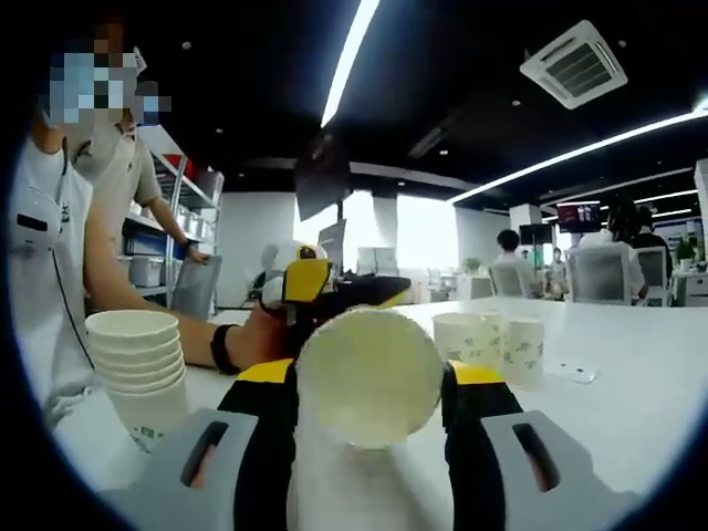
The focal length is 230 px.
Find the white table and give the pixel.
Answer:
(620,377)

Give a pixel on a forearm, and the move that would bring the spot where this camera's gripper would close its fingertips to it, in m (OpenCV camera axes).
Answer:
(210, 337), offset (-0.230, 0.058, 0.134)

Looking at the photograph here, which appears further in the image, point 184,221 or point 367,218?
point 367,218

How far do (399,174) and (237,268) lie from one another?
3.849 meters

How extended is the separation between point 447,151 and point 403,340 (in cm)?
422.8

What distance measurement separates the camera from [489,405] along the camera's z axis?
0.207ft

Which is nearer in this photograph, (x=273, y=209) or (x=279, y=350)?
(x=279, y=350)

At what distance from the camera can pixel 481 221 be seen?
591.6 cm

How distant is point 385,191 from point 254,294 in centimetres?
369.8

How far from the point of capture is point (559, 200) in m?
4.499

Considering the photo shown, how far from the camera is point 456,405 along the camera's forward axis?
0.069m

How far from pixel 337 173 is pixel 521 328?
0.792 meters

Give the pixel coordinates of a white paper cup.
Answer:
[371, 389]

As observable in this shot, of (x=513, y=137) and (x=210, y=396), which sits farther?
(x=513, y=137)

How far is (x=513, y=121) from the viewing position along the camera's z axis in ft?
7.855

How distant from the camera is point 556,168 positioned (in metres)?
3.282

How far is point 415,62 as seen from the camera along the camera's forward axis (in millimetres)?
1760

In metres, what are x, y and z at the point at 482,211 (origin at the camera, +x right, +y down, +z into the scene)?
(3.285, -1.277, 5.979)

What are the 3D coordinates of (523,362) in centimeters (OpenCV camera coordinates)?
(18.2, 12.2, 20.7)

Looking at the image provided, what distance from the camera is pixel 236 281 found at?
14.281 ft
